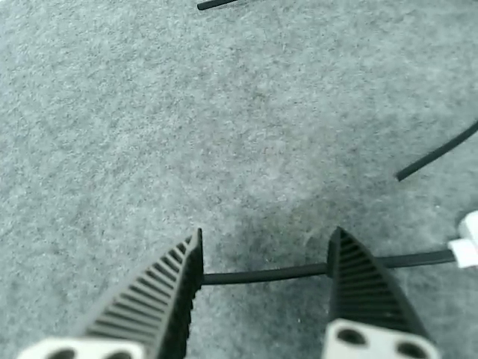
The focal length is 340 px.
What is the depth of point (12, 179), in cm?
24.1
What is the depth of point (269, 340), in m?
0.154
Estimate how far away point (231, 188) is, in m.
0.193
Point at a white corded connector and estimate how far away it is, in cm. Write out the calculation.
Pixel: (464, 248)
Edge pixels: (463, 219), (463, 267)
Apparent size = 267 - 219 = 48 px
Physical size ≈ 2.0 cm
Distance from the camera = focal length × physical size / apparent size = 340 × 2.0 / 48 = 14.2 cm
